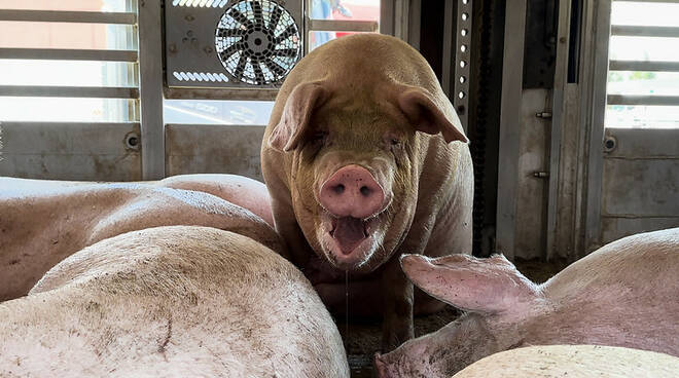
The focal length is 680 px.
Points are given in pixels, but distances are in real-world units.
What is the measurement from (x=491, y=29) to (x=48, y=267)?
11.7 feet

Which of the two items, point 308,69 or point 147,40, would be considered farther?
point 147,40

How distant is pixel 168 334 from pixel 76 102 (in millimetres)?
4441

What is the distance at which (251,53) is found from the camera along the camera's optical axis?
17.1 ft

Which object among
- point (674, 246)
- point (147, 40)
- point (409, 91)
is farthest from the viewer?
point (147, 40)

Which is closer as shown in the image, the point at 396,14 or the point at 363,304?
the point at 363,304

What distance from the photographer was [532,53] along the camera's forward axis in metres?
5.27

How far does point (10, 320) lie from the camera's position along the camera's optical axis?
1.23 meters

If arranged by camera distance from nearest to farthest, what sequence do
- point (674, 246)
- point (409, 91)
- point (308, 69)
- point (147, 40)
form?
point (674, 246) → point (409, 91) → point (308, 69) → point (147, 40)

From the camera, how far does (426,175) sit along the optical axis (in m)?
3.12

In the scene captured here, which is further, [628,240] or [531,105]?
[531,105]

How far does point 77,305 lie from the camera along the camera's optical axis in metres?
1.33

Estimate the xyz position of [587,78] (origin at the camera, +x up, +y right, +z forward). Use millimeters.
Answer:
(877, 1970, 5379)

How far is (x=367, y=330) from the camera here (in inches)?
139

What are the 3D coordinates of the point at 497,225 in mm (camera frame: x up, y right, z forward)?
(-283, 1226, 5266)

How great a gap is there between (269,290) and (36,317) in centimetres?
57

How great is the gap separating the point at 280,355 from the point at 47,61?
4531mm

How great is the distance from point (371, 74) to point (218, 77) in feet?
8.56

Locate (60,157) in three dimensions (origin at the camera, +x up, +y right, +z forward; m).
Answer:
(0.24, -2.15, 5.23)

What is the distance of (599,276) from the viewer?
6.16ft

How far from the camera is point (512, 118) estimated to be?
521 cm

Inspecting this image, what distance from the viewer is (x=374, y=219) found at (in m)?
2.50

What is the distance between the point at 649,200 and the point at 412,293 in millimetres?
3261
